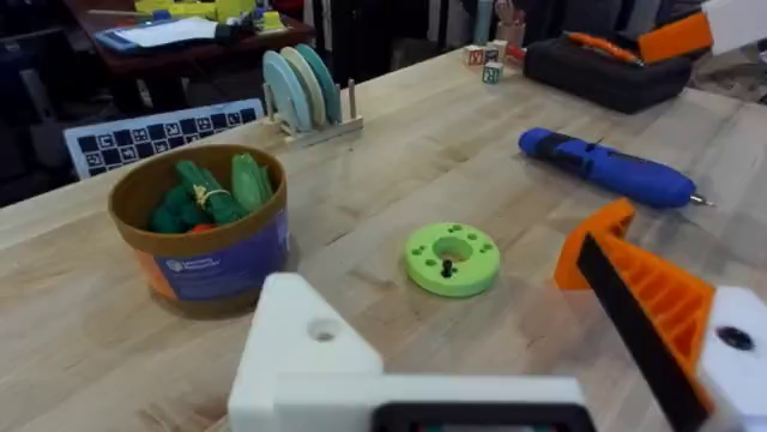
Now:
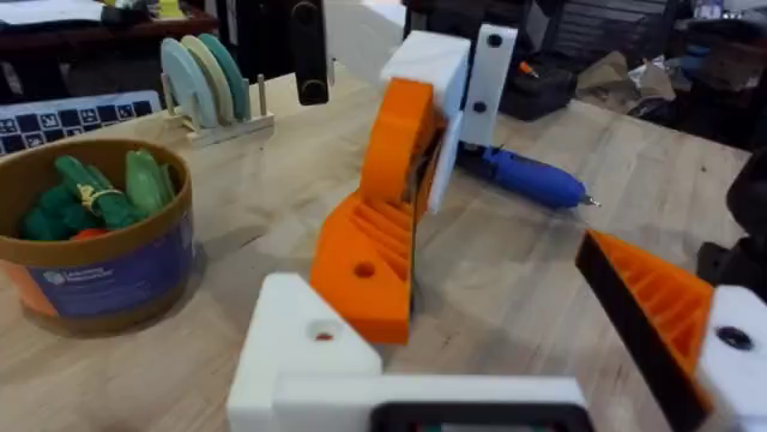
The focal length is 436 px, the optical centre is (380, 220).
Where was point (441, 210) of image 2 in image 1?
[529, 209]
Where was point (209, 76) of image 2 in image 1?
[304, 83]
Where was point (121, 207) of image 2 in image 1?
[227, 204]
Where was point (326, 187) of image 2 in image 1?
[411, 187]
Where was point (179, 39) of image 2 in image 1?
[278, 50]
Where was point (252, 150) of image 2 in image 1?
[342, 151]
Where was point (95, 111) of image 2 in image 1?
[209, 119]
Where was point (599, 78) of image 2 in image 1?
[723, 62]
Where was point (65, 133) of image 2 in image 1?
[185, 140]
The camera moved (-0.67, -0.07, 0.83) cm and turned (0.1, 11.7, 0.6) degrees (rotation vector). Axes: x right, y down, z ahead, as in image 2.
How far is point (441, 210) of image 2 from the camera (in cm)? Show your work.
Match in image 1: (529, 209)
Lens distortion: small
Without the rotation = (529, 209) rotated by (-0.1, -11.7, -0.6) degrees = (435, 209)
Parallax in x = 435 - 441 = -6 px, too small to triangulate
Depth by eye ~ 51.3 cm
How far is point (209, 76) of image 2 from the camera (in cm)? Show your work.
Match in image 1: (304, 83)
Lens distortion: small
Without the rotation = (304, 83) rotated by (-0.1, -11.7, -0.6) degrees = (206, 77)
Parallax in x = 206 - 209 = -3 px, too small to triangulate
Depth by eye ~ 53.3 cm
